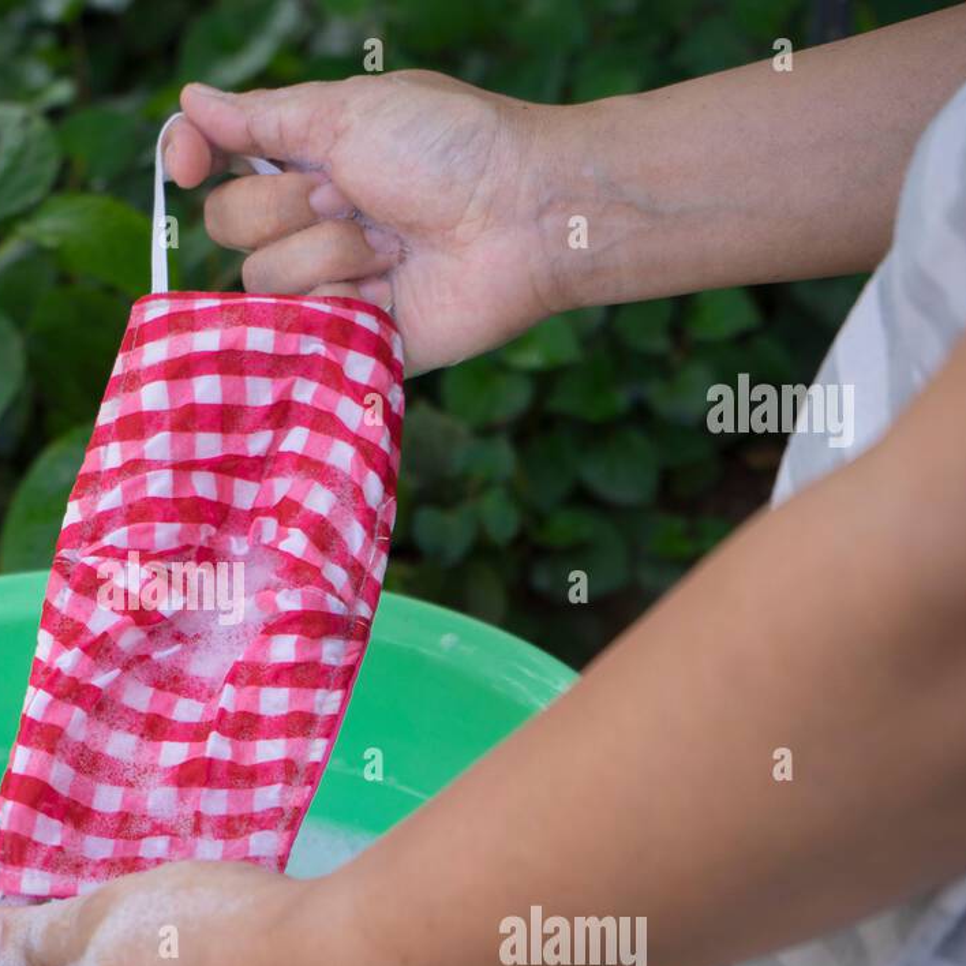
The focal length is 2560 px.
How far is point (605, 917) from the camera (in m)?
0.540
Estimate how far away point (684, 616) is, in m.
0.532
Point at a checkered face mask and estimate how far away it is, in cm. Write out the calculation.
Location: (203, 588)
Edge pixels: (86, 891), (261, 167)
Size in pixels = √((261 − 86)² + (891 − 167)²) = 745 px
True size ≈ 21.8 cm
Distance from the camera = focal length × true size / size in pixels = 2560 × 21.8 / 745 = 74.9 cm
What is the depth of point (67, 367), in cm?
103.6
